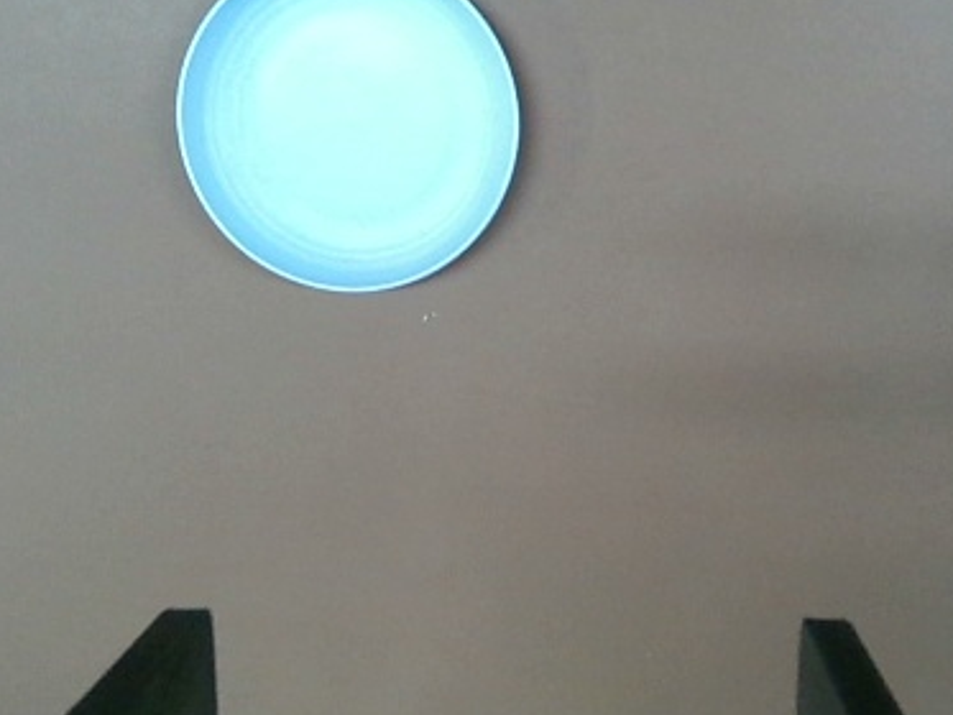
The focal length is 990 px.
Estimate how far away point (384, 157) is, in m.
0.601
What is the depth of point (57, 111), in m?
0.598
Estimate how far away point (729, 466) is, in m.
0.653
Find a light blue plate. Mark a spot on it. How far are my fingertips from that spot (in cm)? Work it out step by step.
Where the fingertips would meet: pixel (508, 676), depth ≈ 16.4 cm
Light blue plate: pixel (348, 93), depth ≈ 59.2 cm
Forward = object depth - fingertip depth = 59.2 - 16.4 = 42.8 cm
Right of the fingertips ≈ -12.2 cm
Down from the fingertips ≈ -18.7 cm
Distance = sqrt(forward^2 + right^2 + down^2) = sqrt(42.8^2 + (-12.2)^2 + (-18.7)^2) = 48.3 cm
